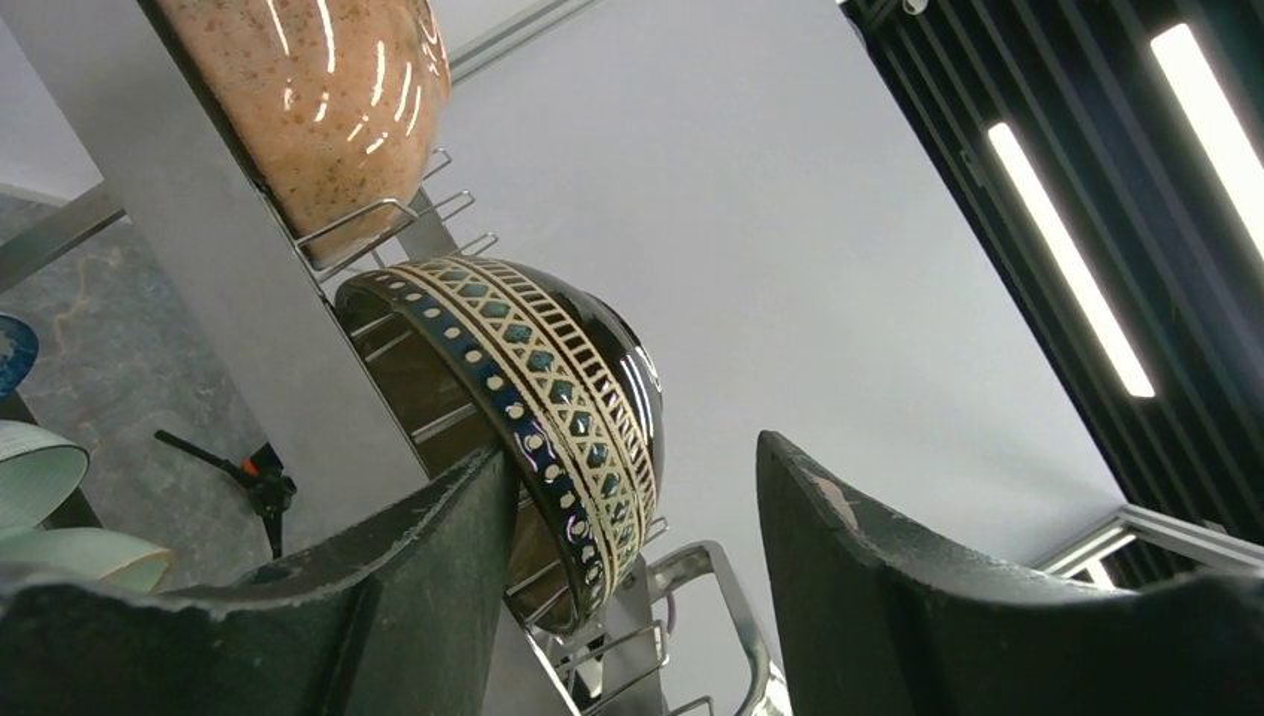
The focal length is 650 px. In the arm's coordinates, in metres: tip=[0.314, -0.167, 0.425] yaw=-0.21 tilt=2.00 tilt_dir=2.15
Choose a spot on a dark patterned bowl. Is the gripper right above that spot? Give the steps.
Dark patterned bowl: pixel (507, 361)
Going straight down, the gripper lands at: (626, 444)
Offset right in the picture ~ -0.030 m
Offset up in the picture ~ -0.013 m (measured in the arm's xy plane; from this camera angle, the point appears above the landing spot)
Picture right, in the arm's axes = (cos(yaw), sin(yaw)) = (cos(-0.21), sin(-0.21)) = (0.978, -0.208)
Picture up, in the arm's axes = (-sin(yaw), cos(yaw)) = (0.208, 0.978)
Move = offset right * picture right + offset up * picture up = -0.030 * (0.978, -0.208) + (-0.013) * (0.208, 0.978) = (-0.032, -0.006) m
Target = tip + move = (0.314, -0.167) + (-0.032, -0.006) = (0.282, -0.173) m
Distance to move = sqrt((-0.032)**2 + (-0.006)**2) = 0.033 m
Lined up (within 0.02 m)? 0.033 >= 0.02, so no
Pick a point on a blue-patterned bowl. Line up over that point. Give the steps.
Blue-patterned bowl: pixel (20, 343)
Going straight down, the gripper lands at: (626, 444)
Offset right in the picture ~ -0.221 m
Offset up in the picture ~ 0.225 m
Picture right, in the arm's axes = (cos(yaw), sin(yaw)) = (cos(-0.21), sin(-0.21)) = (0.978, -0.208)
Picture up, in the arm's axes = (-sin(yaw), cos(yaw)) = (0.208, 0.978)
Move = offset right * picture right + offset up * picture up = -0.221 * (0.978, -0.208) + 0.225 * (0.208, 0.978) = (-0.169, 0.266) m
Target = tip + move = (0.314, -0.167) + (-0.169, 0.266) = (0.145, 0.099) m
Distance to move = sqrt((-0.169)**2 + 0.266**2) = 0.315 m
Already lined up (within 0.02 m)? 0.315 >= 0.02, so no
